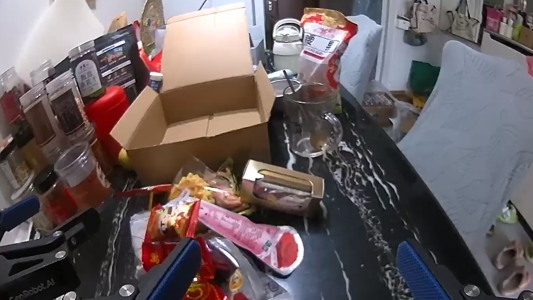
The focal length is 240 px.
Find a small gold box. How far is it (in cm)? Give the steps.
Position in the image: (281, 191)
Endpoints: (242, 179), (321, 199)
Size in pixels = √((321 - 242)² + (199 - 179)²) = 81 px
Real size ≈ 9.9 cm
Depth = focal length · real size / size in pixels = 240 · 9.9 / 81 = 29.3 cm
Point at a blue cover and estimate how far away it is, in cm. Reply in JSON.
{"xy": [478, 144], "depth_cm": 50.5}
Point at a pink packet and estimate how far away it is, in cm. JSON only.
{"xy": [262, 237], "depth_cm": 26.7}
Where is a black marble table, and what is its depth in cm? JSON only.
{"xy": [343, 291], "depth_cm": 23.5}
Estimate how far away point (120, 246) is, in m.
0.265
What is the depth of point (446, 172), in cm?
58.3
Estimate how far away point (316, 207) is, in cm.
29.9
